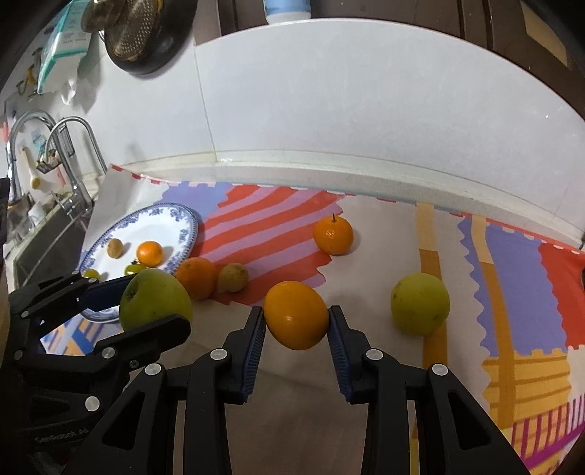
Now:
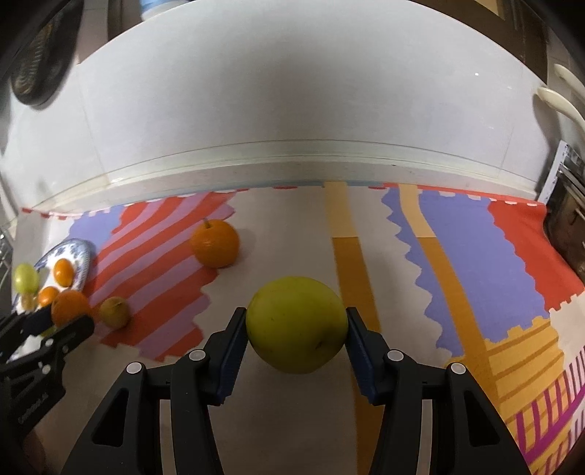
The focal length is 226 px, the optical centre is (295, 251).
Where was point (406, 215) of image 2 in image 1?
[474, 241]
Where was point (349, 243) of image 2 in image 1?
[431, 255]
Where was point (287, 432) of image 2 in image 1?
hidden
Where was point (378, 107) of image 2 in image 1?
[467, 148]
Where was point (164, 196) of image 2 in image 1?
[276, 184]
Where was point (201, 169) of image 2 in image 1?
[317, 169]
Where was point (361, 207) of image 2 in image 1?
[442, 229]
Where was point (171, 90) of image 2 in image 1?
[299, 95]
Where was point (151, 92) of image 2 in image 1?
[278, 91]
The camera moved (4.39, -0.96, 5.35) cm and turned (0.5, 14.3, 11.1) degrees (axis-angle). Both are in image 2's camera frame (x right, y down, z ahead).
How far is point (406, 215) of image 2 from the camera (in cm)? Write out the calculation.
Same point in image 1: (474, 241)
Lens distortion: too large to triangulate
Estimated depth ≈ 22.2 cm
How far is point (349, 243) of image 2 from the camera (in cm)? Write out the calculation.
Same point in image 1: (431, 255)
Lens distortion: too large to triangulate
Estimated depth ≈ 19.7 cm
